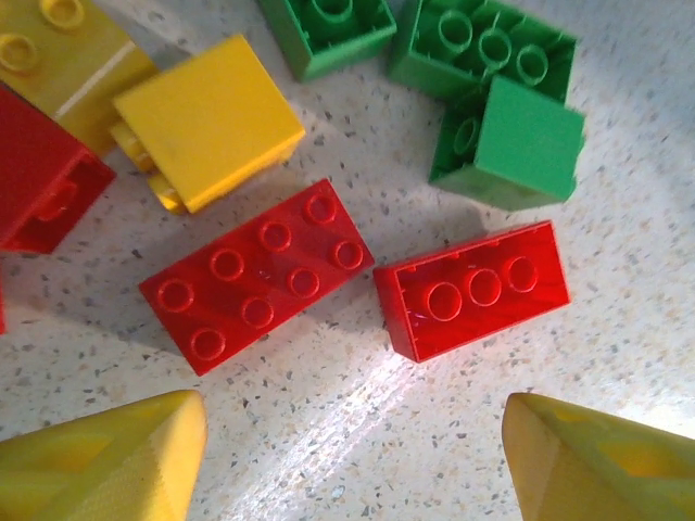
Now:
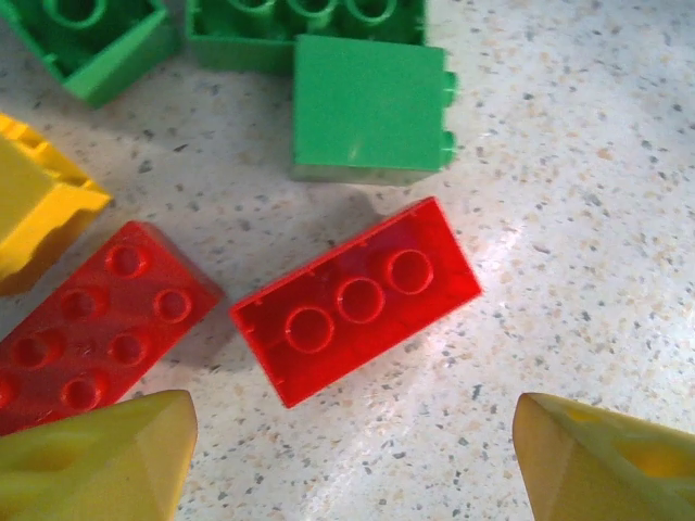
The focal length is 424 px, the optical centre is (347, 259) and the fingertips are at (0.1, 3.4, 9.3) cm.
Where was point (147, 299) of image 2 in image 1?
[326, 245]
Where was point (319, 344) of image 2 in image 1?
[449, 315]
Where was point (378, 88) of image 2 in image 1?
[539, 129]
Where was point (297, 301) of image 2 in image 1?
[438, 276]
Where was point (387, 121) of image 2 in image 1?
[540, 154]
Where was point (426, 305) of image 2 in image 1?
[525, 304]
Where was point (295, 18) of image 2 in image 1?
[473, 62]
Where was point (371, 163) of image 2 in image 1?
[523, 182]
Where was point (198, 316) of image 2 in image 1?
[358, 270]
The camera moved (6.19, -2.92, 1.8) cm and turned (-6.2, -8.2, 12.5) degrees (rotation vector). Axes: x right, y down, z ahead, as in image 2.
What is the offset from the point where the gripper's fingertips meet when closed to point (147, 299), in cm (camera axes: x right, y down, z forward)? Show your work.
Match in image 1: (326, 245)
Lens distortion: small
Corrected for the turn = (326, 245) rotated by (6.2, 8.2, -12.5) degrees = (379, 197)
Parallax in x = 379 - 147 = 232 px
Pixels from centre = 379 - 347 = 32 px
Depth = (focal length * move right - pixels from centre * move ahead) / parallax = (424 * 6.19 - 32 * 1.8) / 232 = (2624.56 - 57.6) / 232 = 2566.96 / 232 = 11.1 cm
Right of the camera = (x - centre x) * depth / focal length = (147 - 347) * 11.1 / 424 = -5.2 cm
Down from the camera = (y - centre y) * depth / focal length = (299 - 259) * 11.1 / 424 = 1.0 cm
Offset = (right, down, depth) - fingertips = (-5.2, 1.0, 11.1) - (0.1, 3.4, 9.3) = (-5.3, -2.4, 1.8) cm
Between the fingers? no
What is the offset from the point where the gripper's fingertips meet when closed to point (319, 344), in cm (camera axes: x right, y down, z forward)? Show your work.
Match in image 1: (449, 315)
Lens distortion: small
Corrected for the turn = (449, 315) rotated by (6.2, 8.2, -12.5) degrees = (520, 240)
Parallax in x = 520 - 319 = 201 px
Pixels from centre = 520 - 347 = 173 px
Depth = (focal length * move right - pixels from centre * move ahead) / parallax = (424 * 6.19 - 173 * 1.8) / 201 = (2624.56 - 311.4) / 201 = 2313.16 / 201 = 11.5 cm
Right of the camera = (x - centre x) * depth / focal length = (319 - 347) * 11.5 / 424 = -0.8 cm
Down from the camera = (y - centre y) * depth / focal length = (344 - 259) * 11.5 / 424 = 2.3 cm
Offset = (right, down, depth) - fingertips = (-0.8, 2.3, 11.5) - (0.1, 3.4, 9.3) = (-0.9, -1.1, 2.2) cm
Between the fingers? no
